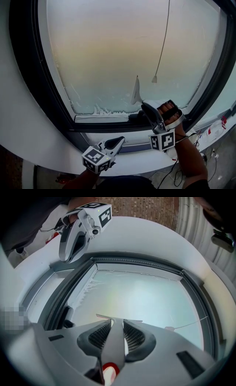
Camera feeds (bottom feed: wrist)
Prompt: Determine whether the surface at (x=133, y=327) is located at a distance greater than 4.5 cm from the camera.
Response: yes

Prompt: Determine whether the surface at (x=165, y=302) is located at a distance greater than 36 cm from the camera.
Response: no

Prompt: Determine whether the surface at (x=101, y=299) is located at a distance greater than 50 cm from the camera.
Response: no

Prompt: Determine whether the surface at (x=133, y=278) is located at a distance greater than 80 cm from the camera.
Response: no

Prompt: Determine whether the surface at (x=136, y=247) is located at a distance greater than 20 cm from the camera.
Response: yes

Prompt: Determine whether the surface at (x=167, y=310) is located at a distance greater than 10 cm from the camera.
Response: yes

